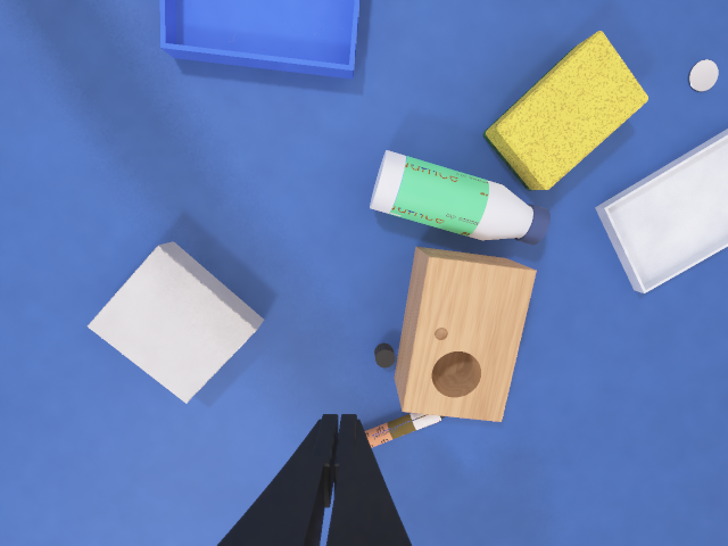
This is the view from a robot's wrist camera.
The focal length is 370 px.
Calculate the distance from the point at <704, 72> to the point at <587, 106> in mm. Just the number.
119

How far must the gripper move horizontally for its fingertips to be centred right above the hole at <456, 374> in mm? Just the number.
98

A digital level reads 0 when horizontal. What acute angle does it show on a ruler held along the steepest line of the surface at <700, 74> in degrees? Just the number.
0

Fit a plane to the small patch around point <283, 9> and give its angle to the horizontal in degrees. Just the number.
0

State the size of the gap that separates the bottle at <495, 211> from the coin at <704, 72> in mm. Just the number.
155

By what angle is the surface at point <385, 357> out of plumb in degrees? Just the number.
89

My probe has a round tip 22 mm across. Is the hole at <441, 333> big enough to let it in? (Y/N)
N.

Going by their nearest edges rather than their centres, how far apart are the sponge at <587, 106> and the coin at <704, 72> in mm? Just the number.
57

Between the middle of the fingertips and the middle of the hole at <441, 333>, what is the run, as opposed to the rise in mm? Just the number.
73

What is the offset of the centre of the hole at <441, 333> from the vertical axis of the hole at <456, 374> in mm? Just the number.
36

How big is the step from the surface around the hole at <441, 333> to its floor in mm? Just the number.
4

